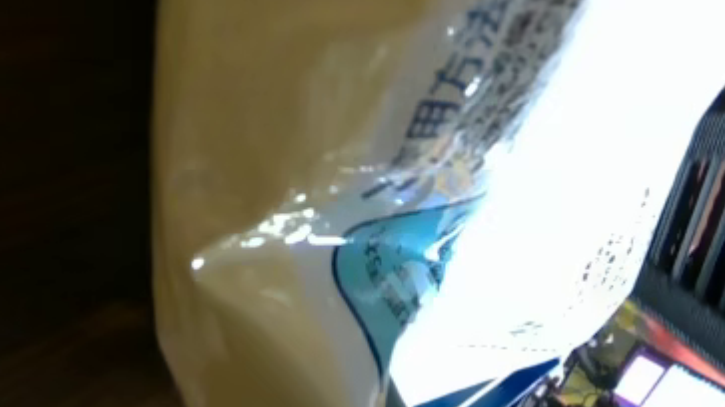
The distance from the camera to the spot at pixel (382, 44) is 6.3 centimeters.
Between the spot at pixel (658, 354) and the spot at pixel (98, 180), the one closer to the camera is the spot at pixel (98, 180).
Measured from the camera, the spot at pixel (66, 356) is 7.3 centimeters away.
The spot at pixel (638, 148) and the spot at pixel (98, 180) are 8.6 centimeters apart.
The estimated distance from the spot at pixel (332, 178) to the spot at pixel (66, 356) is 3.7 centimeters.
